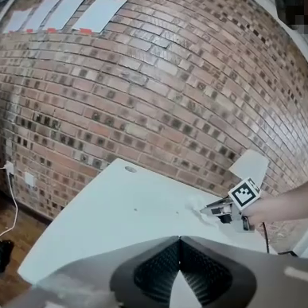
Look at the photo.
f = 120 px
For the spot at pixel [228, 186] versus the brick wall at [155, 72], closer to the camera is the brick wall at [155, 72].
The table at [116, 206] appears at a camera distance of 29.4 cm.
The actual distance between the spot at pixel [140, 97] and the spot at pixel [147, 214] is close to 54.3 cm.
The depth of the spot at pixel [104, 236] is 19.5 cm.
